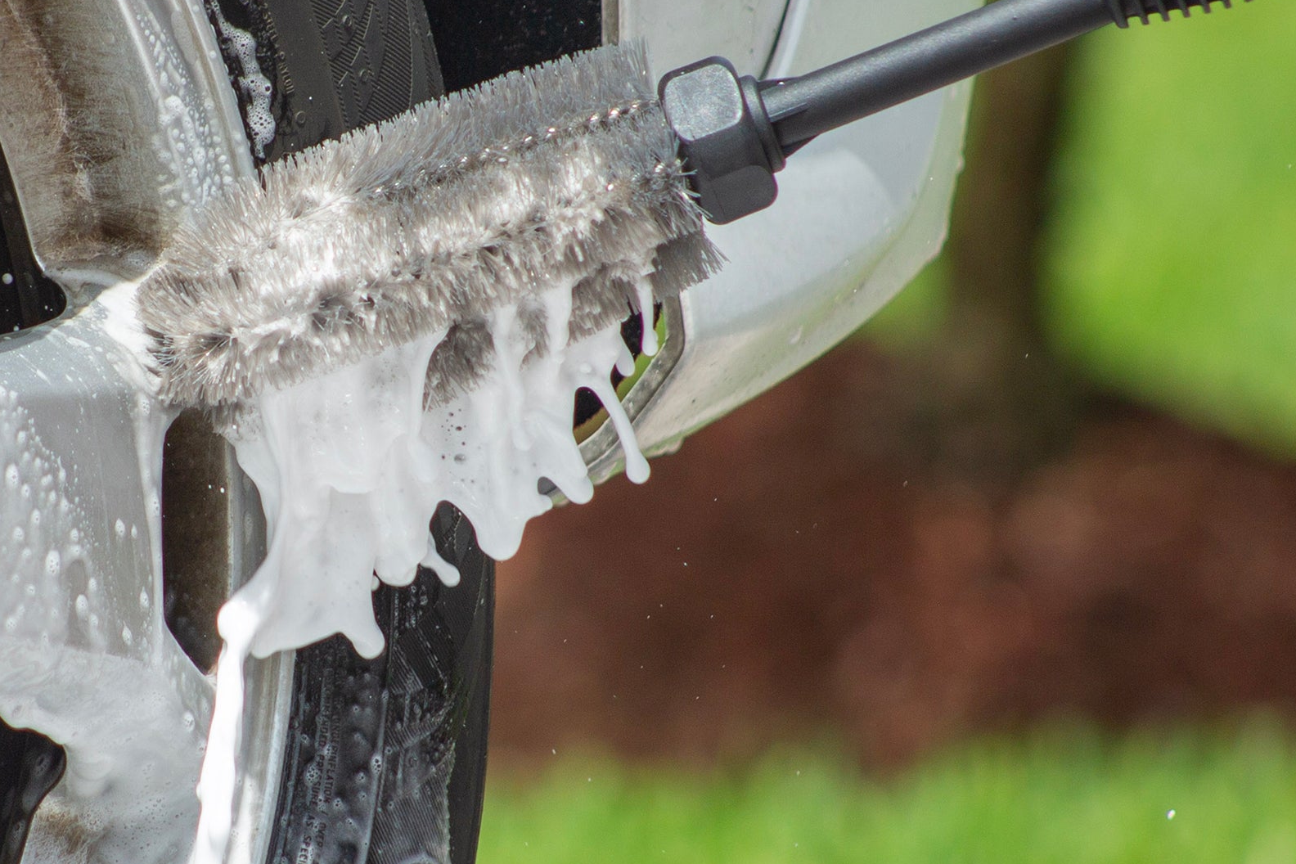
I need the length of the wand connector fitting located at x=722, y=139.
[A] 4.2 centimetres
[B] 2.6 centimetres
[A] 4.2 centimetres
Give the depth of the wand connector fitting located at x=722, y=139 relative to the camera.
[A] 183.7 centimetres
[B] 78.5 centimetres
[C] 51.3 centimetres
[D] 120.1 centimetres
[D] 120.1 centimetres
